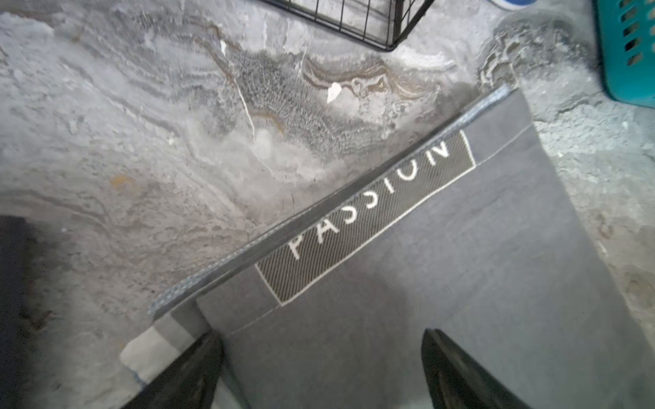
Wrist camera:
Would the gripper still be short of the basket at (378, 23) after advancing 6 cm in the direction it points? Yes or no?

yes

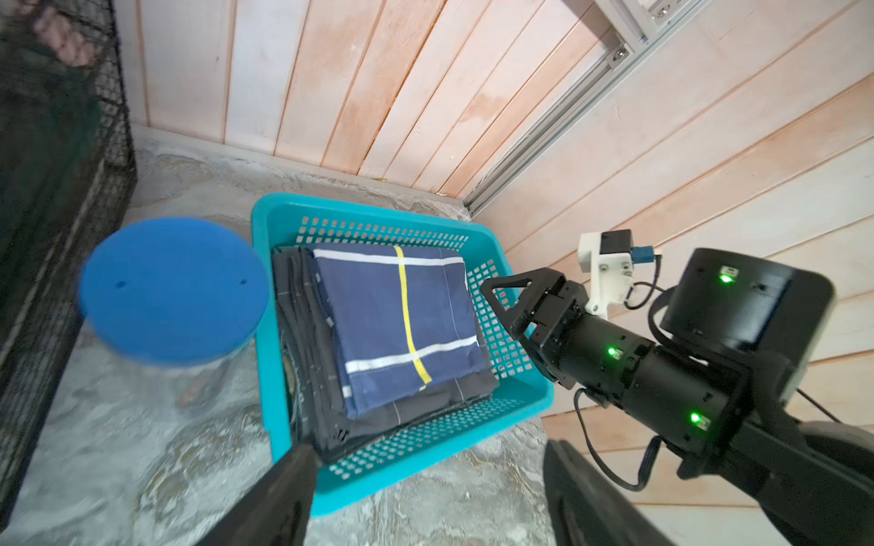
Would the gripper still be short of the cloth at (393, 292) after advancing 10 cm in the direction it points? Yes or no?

yes

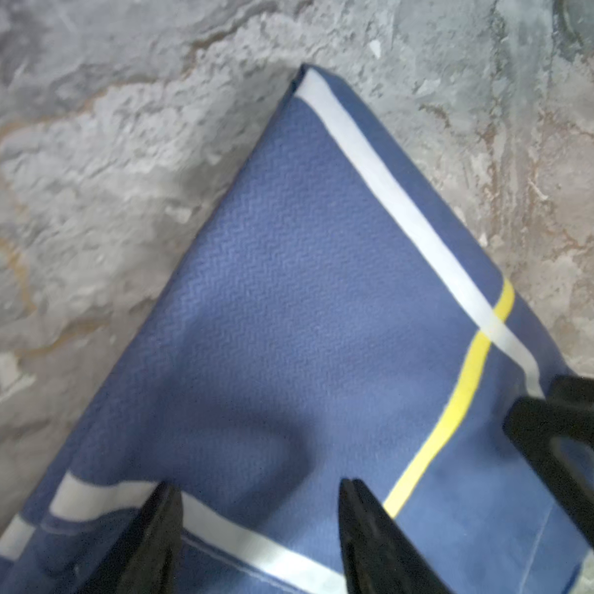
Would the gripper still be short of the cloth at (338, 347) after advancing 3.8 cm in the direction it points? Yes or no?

no

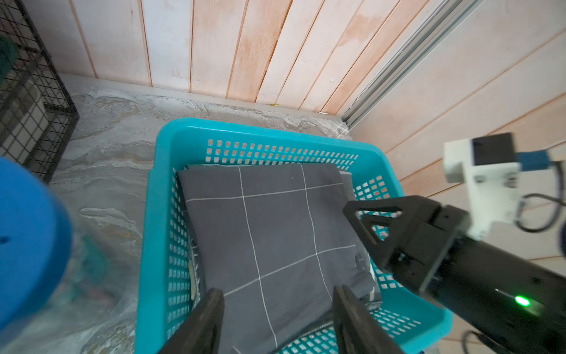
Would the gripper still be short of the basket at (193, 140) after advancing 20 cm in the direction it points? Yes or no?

no

